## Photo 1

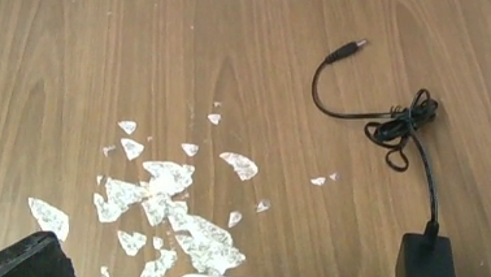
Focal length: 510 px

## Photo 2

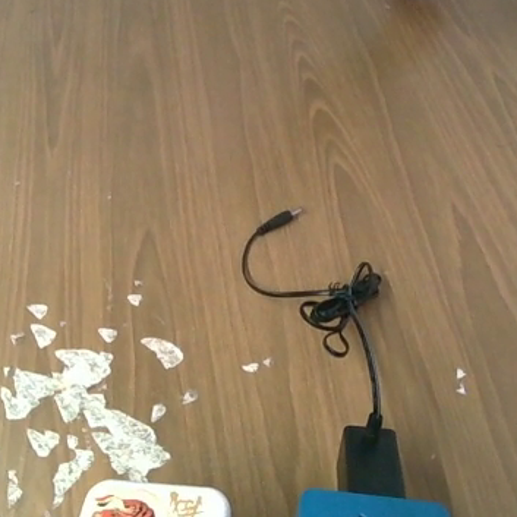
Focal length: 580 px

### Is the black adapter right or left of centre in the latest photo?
right

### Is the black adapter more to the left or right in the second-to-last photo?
right

